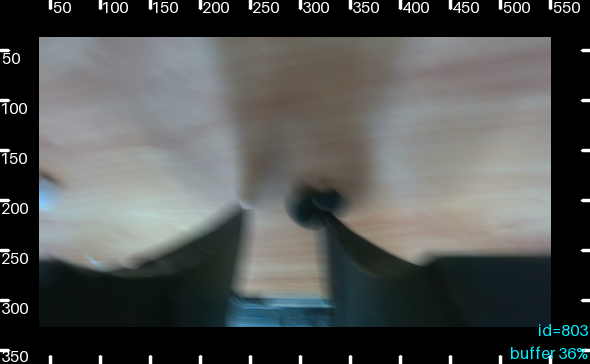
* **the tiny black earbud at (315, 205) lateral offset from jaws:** 2 cm right.
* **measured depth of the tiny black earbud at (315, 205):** 14 cm.
